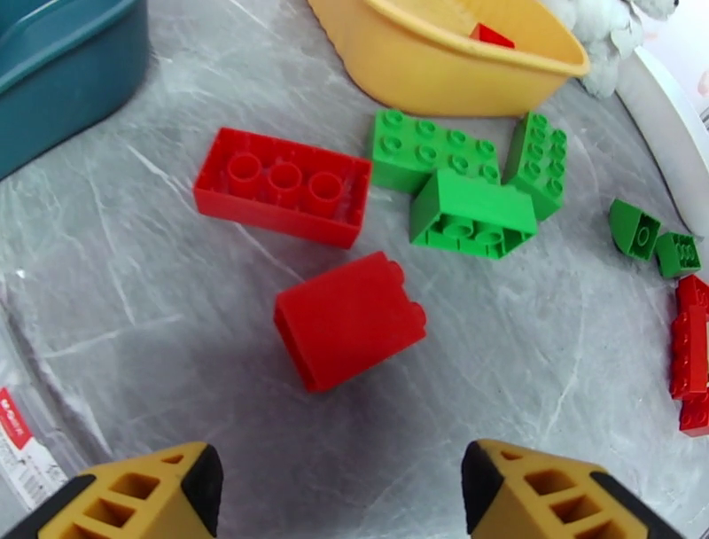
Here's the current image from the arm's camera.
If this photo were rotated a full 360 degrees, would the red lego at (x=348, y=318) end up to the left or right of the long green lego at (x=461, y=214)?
left

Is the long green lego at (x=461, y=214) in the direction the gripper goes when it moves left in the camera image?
no

